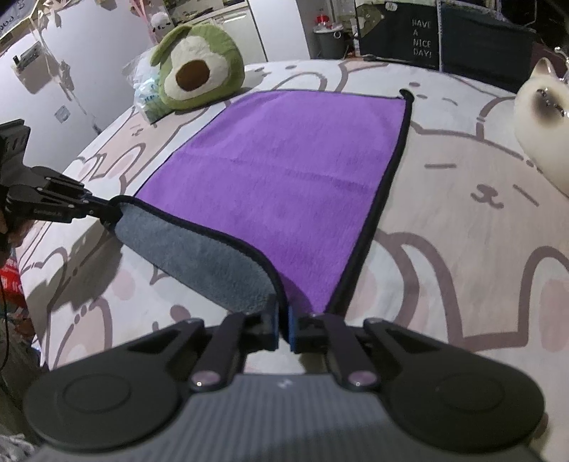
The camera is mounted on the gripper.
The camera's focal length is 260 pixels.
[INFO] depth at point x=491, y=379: 4.4 cm
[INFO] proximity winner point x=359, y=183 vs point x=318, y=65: Point x=359, y=183
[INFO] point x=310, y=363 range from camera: 15.9 cm
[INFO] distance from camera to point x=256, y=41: 185.1 cm
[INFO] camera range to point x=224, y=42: 38.3 cm
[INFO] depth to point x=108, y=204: 26.8 cm
